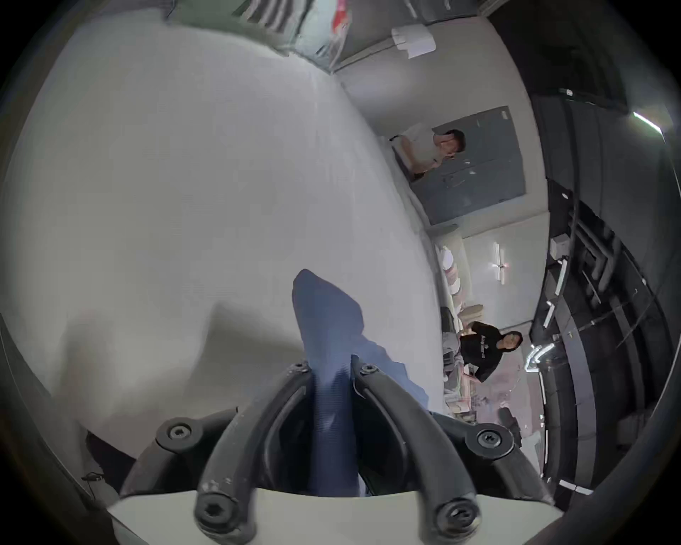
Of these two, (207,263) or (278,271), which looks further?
(278,271)

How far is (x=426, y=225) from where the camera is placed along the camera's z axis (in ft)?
4.733

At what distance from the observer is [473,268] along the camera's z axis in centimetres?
340.4

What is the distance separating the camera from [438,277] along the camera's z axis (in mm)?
2465

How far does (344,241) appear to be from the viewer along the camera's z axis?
1.181 feet

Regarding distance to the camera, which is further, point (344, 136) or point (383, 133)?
point (383, 133)

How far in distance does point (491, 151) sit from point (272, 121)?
3156mm

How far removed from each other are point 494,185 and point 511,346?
2.314m

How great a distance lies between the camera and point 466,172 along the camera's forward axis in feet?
7.630

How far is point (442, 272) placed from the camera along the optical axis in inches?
100.61

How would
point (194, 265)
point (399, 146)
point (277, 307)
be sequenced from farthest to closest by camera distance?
1. point (399, 146)
2. point (277, 307)
3. point (194, 265)

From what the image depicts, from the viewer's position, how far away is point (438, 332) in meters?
1.025

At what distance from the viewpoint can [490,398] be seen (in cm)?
420.0

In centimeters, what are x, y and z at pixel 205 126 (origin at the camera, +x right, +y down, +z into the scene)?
(-15.7, -17.0, 15.8)

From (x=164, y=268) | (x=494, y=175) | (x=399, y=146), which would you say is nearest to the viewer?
(x=164, y=268)

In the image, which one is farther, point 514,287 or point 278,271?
point 514,287

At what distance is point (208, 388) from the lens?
0.394 feet

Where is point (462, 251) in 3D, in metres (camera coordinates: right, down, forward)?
(2.059, -0.353, 3.028)

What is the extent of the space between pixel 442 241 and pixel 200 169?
331.9 cm

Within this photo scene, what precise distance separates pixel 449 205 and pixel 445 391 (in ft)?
8.527

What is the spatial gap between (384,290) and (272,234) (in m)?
0.314

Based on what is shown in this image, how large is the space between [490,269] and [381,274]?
4029 mm

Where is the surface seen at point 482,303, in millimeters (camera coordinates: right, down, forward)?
(3318, 727, 3945)
